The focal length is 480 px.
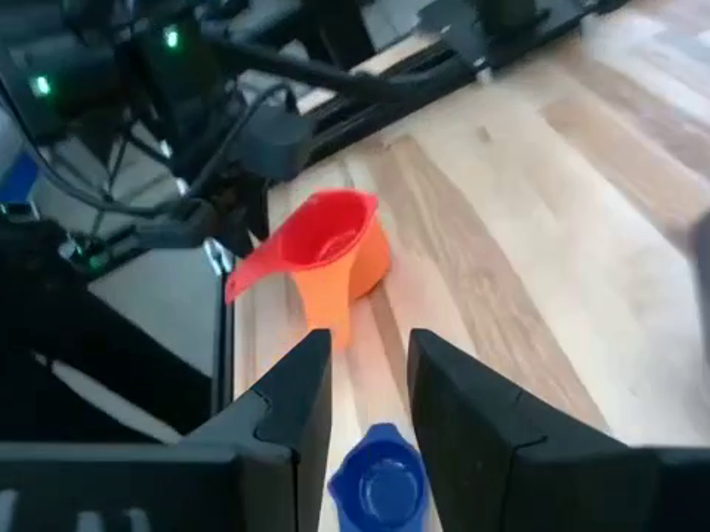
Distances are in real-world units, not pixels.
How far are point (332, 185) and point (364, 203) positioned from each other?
0.148 meters

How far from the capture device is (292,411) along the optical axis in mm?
67

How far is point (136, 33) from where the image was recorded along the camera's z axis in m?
0.293

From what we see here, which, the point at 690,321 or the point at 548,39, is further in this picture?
the point at 548,39

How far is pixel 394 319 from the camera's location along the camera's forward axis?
35.7 cm

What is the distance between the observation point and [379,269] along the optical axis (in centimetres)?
37.9

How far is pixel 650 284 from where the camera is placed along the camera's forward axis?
29.3 centimetres

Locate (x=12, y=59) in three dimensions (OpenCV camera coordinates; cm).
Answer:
(-19.8, -11.9, 26.5)

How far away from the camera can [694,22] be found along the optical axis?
1.401ft

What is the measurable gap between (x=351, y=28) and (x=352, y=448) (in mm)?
785

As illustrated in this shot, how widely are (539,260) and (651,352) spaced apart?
92 millimetres

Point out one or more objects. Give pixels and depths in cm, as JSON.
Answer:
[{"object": "cup", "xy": [379, 481], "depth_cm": 27.2}]

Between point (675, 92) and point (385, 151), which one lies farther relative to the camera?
point (385, 151)

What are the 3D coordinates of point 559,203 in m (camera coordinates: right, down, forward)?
(0.150, -0.046, 0.362)

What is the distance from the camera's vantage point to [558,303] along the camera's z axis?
31.0 cm

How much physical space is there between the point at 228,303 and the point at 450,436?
39.7cm

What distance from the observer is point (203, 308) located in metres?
0.467

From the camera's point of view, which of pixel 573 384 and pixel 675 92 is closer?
pixel 573 384
